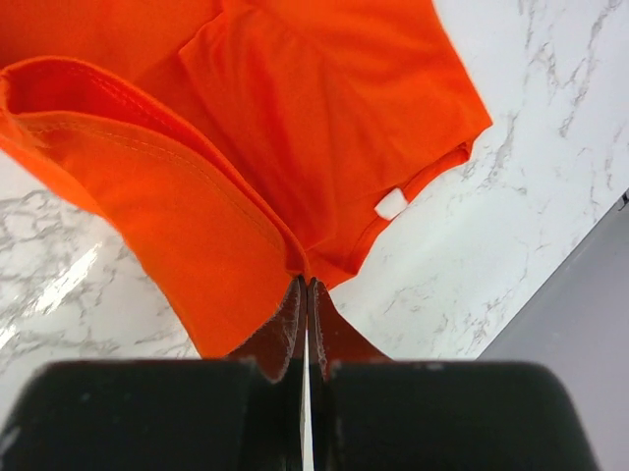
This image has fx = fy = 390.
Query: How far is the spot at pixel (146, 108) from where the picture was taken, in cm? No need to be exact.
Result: About 18 centimeters from the camera.
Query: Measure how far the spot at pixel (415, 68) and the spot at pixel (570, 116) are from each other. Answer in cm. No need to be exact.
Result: Somewhere around 19 centimeters.
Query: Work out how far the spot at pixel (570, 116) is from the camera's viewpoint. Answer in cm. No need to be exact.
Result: It's roughly 37 centimeters from the lens.
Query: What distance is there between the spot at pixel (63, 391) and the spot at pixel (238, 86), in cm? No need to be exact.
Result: That's roughly 24 centimeters.
